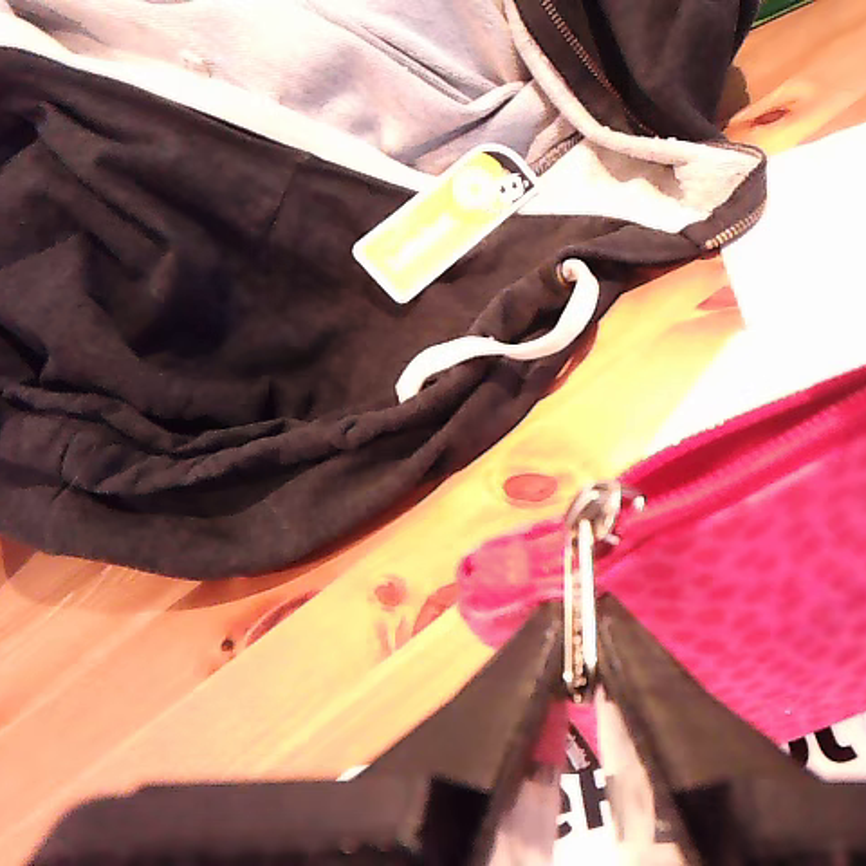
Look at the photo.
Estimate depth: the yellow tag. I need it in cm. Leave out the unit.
41.6

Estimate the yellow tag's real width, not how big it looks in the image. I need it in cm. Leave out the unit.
3.6

